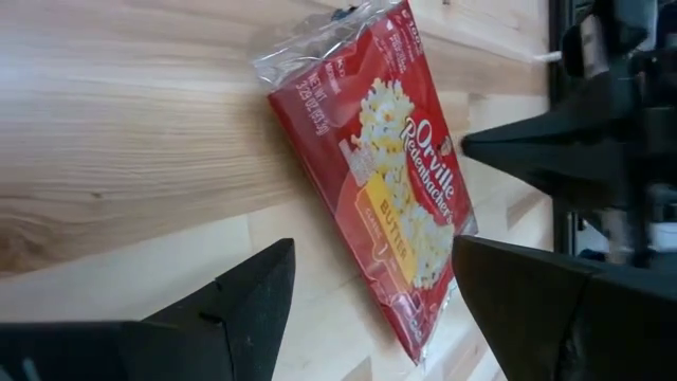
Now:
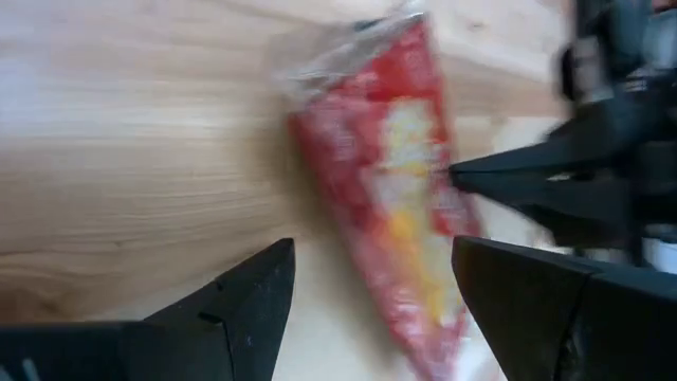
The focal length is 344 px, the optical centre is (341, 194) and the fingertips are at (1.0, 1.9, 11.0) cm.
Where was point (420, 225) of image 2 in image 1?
[402, 195]
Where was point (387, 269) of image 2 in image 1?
[367, 231]
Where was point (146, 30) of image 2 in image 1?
out of view
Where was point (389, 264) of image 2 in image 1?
[369, 226]
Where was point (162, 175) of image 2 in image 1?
[143, 133]
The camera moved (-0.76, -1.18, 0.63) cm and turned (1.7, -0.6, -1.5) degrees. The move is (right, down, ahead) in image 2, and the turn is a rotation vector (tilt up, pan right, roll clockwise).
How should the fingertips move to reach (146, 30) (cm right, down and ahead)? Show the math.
In image 1: out of view, so can't triangulate
Depth ≈ 9.4 cm
Right of the camera = (x − centre x) × depth / focal length = (146 − 341) × 9.4 / 344 = -5.3 cm
Down from the camera = (y − centre y) × depth / focal length = (30 − 194) × 9.4 / 344 = -4.5 cm
From the fingertips = (right, down, depth) − fingertips = (-5.3, -4.5, 9.4) − (1.0, 1.9, 11.0) = (-6.3, -6.4, -1.6) cm
Between the fingers? no
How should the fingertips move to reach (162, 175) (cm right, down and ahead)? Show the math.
In image 1: (143, 133)
Lens distortion: small
With the camera's turn undone = (143, 133) rotated by (-1.7, 0.6, 1.5) degrees = (150, 139)
Disparity in y = 139 − 175 = -36 px
Pixels from centre = 139 − 194 = -55 px
Depth = (focal length × move down − pixels from centre × move ahead) / disparity = (344 × (-1.18) − (-55) × 0.63) / (-36) = (-405.92 − (-34.65)) / (-36) = -371.27 / (-36) = 10.3 cm
Right of the camera = (x − centre x) × depth / focal length = (162 − 341) × 10.3 / 344 = -5.4 cm
Down from the camera = (y − centre y) × depth / focal length = (175 − 194) × 10.3 / 344 = -0.6 cm
From the fingertips = (right, down, depth) − fingertips = (-5.4, -0.6, 10.3) − (1.0, 1.9, 11.0) = (-6.4, -2.5, -0.7) cm
Between the fingers? no
